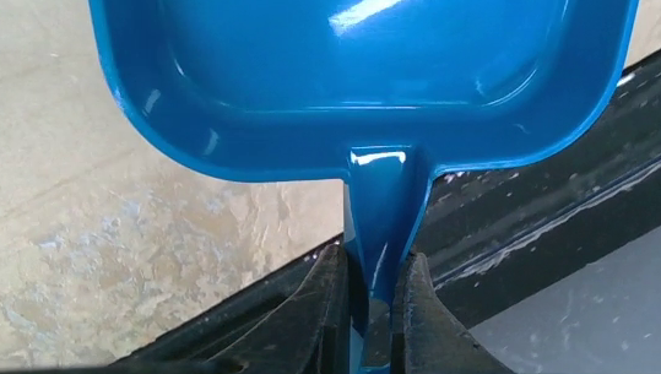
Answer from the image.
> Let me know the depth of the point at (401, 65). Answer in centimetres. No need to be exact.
13 cm
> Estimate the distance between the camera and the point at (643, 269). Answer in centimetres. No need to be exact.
32 cm
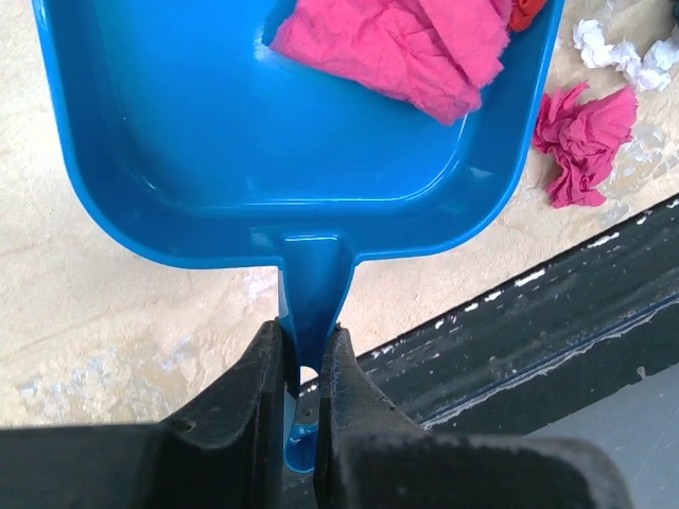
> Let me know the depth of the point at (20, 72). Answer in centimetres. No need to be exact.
18 cm
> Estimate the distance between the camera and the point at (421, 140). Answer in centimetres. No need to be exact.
14 cm
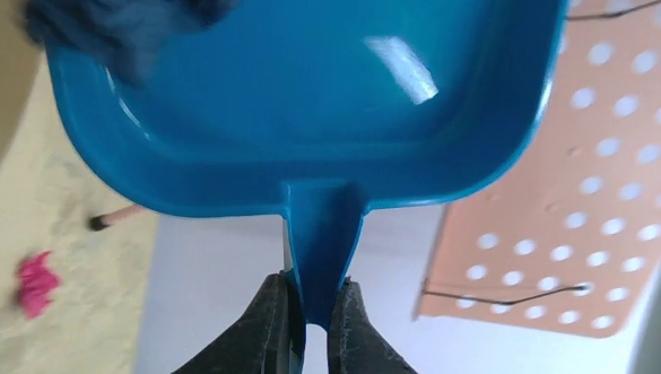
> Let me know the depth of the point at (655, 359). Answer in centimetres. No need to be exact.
204 cm
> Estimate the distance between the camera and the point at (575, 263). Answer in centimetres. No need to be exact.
54 cm
